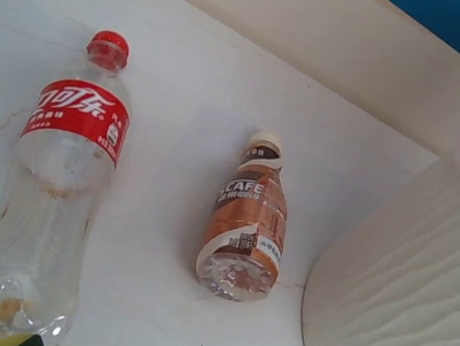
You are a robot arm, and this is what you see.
Not the length, the width: how wide is the brown-and-orange labelled bottle seen at (238, 262)?
A) 0.055 meters
B) 0.095 meters
Answer: A
Order the brown-and-orange labelled bottle seen at (238, 262) and the cola bottle seen at (16, 285) by distance to the camera: which is closest?
A) the cola bottle
B) the brown-and-orange labelled bottle
Answer: A
For the log: distance between the cola bottle seen at (16, 285) and the brown-and-orange labelled bottle seen at (238, 262)?
A) 0.461 meters
B) 0.246 meters
C) 0.131 meters
D) 0.070 meters
Answer: C
